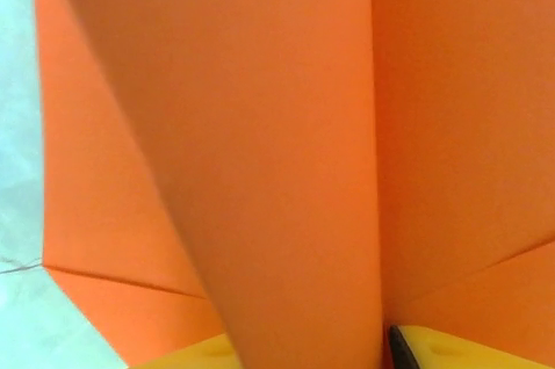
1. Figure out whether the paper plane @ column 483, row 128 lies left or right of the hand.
right
